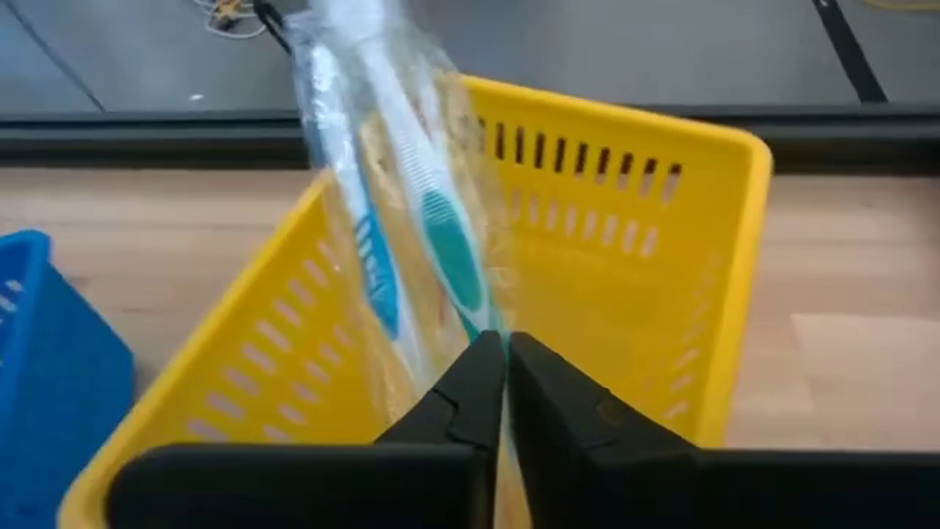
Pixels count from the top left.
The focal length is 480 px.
Q1. Along the image's horizontal axis, which side of the jaws does the yellow basket near (635, 185) fall on?
(1) left (2) right
A1. (2)

Q2. Relative to the photo, should the toothbrush near (389, 303) be pushed down or up so it arrives at the yellow basket near (635, 185)?
(1) up (2) down
A2. (1)

Q3. From the viewpoint of the camera, is the yellow basket near (635, 185) to the right or left of the blue basket near (66, 368)?
(1) left (2) right
A3. (2)

